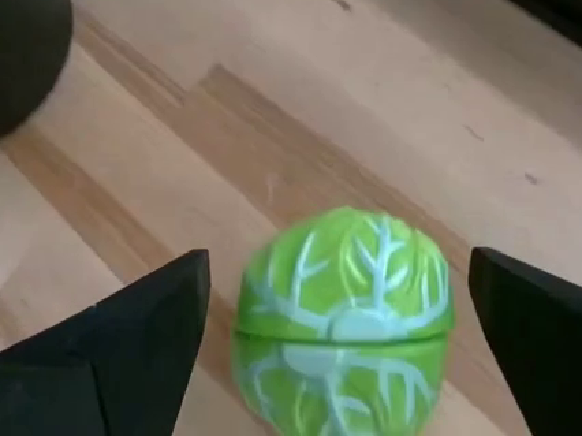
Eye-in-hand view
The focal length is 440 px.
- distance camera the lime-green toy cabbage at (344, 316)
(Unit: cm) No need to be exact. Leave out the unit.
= 8
